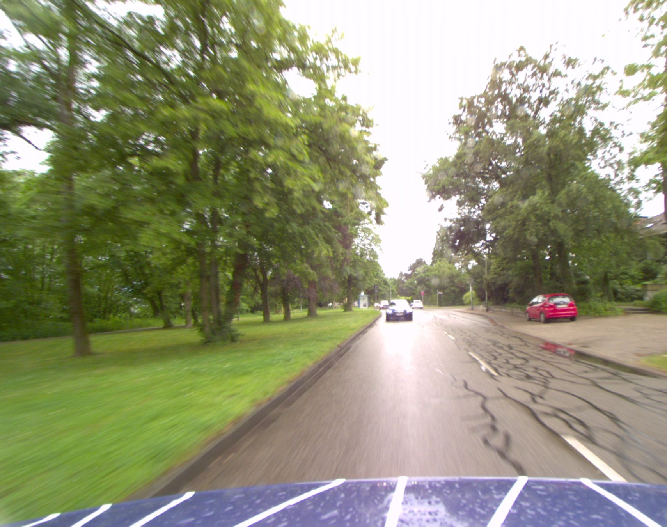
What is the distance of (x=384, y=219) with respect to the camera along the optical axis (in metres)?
14.0

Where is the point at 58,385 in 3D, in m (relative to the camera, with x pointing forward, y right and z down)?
(9.01, -5.88, 2.75)

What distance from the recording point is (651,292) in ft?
57.3

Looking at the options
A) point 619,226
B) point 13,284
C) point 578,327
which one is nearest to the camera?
point 578,327

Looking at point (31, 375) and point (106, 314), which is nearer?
point (31, 375)

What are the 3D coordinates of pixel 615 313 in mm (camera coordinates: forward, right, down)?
(15995, 14879, 2505)

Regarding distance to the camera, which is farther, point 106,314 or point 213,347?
point 106,314

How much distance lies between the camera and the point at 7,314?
27664 millimetres

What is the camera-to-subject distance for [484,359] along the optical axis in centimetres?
838

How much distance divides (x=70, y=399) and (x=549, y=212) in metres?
17.3

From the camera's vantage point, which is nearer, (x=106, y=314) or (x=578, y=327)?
(x=578, y=327)

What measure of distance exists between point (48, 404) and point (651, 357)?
42.2 ft

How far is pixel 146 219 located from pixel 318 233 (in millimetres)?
4586

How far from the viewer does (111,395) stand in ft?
23.0

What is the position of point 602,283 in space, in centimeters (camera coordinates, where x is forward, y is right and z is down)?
(2218, 1930, 124)

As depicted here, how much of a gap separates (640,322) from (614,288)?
33.1ft

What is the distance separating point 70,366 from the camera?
43.8ft

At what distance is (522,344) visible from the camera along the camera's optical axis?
1093cm

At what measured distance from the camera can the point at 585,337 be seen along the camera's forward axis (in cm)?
1139

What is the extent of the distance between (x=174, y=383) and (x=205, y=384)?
0.79 meters

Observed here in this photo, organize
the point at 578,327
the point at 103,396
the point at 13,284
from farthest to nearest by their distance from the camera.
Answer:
1. the point at 13,284
2. the point at 578,327
3. the point at 103,396

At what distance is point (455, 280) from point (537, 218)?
45966 mm

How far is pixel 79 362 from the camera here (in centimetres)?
1397
